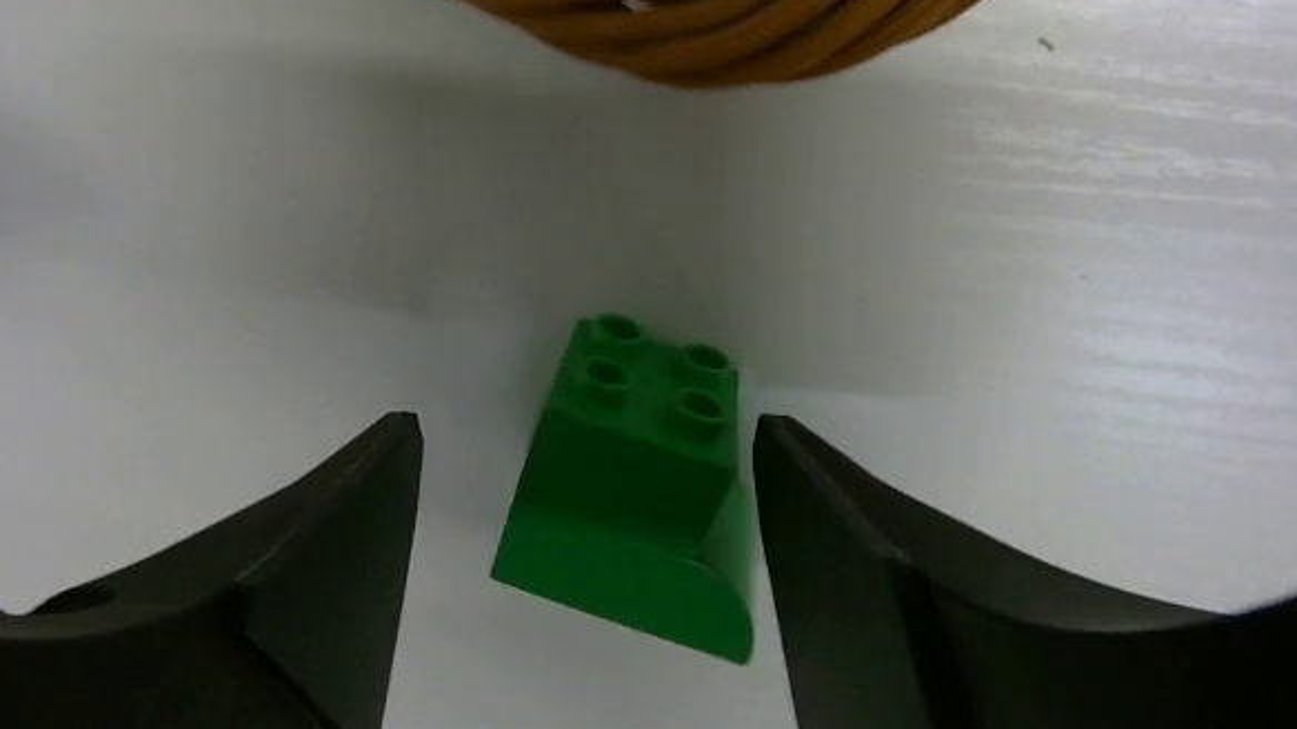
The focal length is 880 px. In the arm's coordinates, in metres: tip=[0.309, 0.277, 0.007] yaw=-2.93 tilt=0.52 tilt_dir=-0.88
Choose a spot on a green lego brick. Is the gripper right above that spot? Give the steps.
Green lego brick: pixel (627, 527)
Going straight down, the gripper lands at: (585, 431)
Gap right in the picture: about 0.011 m
Gap up in the picture: about -0.006 m
Picture right, in the arm's axes = (cos(yaw), sin(yaw)) = (cos(-2.93), sin(-2.93)) = (-0.978, -0.210)
Picture up, in the arm's axes = (-sin(yaw), cos(yaw)) = (0.210, -0.978)
Move = gap right * picture right + gap up * picture up = 0.011 * (-0.978, -0.210) + (-0.006) * (0.210, -0.978) = (-0.012, 0.004) m
Target = tip + move = (0.309, 0.277) + (-0.012, 0.004) = (0.297, 0.281) m
Distance to move = sqrt((-0.012)^2 + 0.004^2) = 0.013 m
Lined up (within 0.02 m)? 0.013 < 0.02, so yes
